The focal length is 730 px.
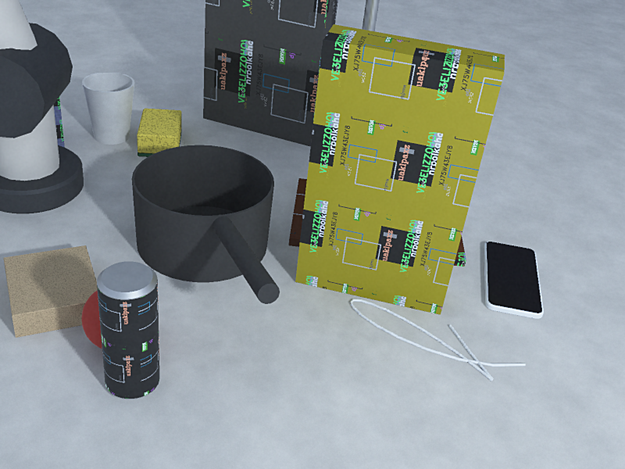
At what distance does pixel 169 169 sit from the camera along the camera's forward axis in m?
0.949

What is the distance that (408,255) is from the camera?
0.831 metres

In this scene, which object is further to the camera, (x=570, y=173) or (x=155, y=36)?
(x=155, y=36)

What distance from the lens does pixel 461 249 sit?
0.964m

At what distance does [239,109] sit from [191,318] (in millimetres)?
481

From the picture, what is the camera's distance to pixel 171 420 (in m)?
0.696

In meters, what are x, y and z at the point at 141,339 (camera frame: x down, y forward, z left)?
(0.096, 0.668, 0.157)

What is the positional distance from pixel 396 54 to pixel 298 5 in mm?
407

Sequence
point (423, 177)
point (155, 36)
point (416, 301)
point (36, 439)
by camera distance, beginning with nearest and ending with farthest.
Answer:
point (36, 439)
point (423, 177)
point (416, 301)
point (155, 36)

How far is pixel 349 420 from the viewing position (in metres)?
0.718

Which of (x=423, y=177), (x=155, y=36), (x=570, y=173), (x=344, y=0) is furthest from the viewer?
(x=344, y=0)

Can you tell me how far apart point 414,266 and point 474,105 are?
20.7cm

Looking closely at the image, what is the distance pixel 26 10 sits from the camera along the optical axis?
5.133 feet

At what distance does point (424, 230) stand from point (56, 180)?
48.8 centimetres

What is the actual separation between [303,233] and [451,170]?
0.188 m

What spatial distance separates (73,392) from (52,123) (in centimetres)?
39.1

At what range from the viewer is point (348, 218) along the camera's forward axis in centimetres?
82.2

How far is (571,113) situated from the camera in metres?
1.406

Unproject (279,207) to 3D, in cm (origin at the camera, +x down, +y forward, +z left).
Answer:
(-3.8, 102.4, 4.6)

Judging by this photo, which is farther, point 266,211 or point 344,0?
point 344,0

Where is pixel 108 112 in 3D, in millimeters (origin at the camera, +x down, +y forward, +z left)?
(-181, 1085, 303)

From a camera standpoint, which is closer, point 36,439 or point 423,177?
point 36,439

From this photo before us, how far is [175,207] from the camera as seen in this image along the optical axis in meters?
0.985
